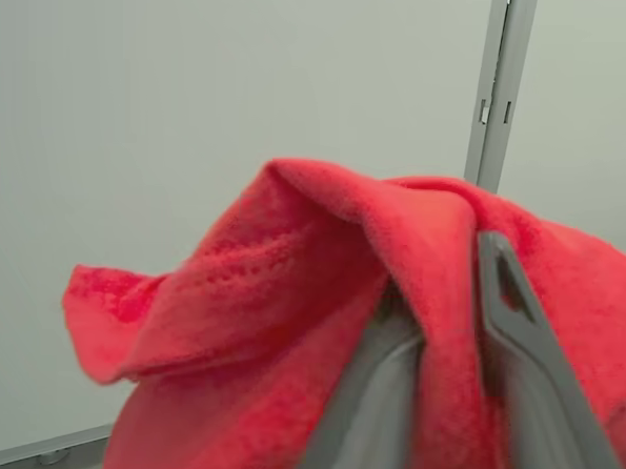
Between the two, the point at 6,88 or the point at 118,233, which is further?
the point at 118,233

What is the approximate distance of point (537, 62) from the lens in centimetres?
72.6

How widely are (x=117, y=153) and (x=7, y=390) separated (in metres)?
0.296

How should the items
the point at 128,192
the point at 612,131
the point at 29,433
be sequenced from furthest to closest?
1. the point at 612,131
2. the point at 29,433
3. the point at 128,192

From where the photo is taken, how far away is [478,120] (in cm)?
73.5

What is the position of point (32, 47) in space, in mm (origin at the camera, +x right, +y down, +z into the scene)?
(-245, -167, 517)

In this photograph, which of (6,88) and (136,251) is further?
(136,251)

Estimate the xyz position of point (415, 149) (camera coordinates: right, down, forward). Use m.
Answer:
(0.143, -0.119, 0.711)

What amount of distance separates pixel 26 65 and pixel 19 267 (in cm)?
20.4

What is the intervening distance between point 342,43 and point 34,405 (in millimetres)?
547

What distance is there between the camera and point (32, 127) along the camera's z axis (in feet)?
1.795

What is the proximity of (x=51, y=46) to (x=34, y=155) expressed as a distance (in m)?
0.105

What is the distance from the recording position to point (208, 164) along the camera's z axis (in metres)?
0.622

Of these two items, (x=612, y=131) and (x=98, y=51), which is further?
(x=612, y=131)

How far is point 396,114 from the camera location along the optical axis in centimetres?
67.9

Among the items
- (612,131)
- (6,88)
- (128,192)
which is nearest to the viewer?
(6,88)

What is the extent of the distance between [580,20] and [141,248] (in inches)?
27.35

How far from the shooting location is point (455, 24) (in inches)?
25.73

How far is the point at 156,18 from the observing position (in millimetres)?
540

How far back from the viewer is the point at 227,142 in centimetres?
61.7

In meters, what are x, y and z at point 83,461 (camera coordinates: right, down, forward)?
(-0.290, 0.295, 0.754)

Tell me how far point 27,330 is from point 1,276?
70 millimetres

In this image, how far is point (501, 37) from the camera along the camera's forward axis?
0.703 metres
